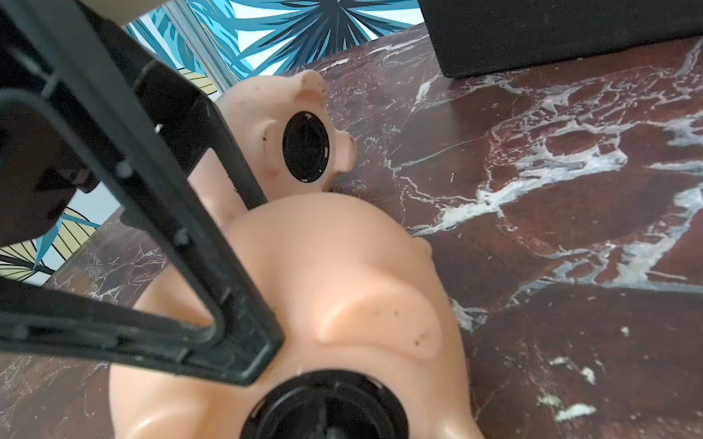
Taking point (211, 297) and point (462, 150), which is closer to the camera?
point (211, 297)

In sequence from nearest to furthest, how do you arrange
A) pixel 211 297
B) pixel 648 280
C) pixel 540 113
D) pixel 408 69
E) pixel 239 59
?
1. pixel 211 297
2. pixel 648 280
3. pixel 540 113
4. pixel 408 69
5. pixel 239 59

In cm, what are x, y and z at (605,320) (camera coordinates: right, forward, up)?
(9.7, 14.9, -3.7)

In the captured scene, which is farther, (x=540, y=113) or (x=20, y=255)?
(x=20, y=255)

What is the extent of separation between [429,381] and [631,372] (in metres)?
0.09

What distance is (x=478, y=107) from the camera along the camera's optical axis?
0.947 feet

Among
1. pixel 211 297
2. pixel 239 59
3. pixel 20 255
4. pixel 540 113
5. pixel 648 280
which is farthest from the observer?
pixel 239 59

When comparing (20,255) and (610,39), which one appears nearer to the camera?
(610,39)

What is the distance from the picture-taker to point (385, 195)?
0.27 m

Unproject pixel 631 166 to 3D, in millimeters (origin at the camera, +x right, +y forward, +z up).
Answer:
(136, 193, 23)

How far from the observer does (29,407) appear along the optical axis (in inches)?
11.18

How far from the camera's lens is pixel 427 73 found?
36.8 cm

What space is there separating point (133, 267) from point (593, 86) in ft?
1.41

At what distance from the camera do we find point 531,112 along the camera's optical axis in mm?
256

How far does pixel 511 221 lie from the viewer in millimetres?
201

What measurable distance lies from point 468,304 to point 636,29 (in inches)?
7.77

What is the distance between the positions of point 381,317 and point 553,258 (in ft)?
0.39

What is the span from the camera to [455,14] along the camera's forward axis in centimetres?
28.7

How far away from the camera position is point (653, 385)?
12.8cm

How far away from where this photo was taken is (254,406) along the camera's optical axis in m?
0.09

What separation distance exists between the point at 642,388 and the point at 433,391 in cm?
8.3

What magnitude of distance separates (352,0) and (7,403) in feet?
1.94

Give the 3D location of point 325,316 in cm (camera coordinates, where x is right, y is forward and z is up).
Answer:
(-0.7, 8.9, -2.2)
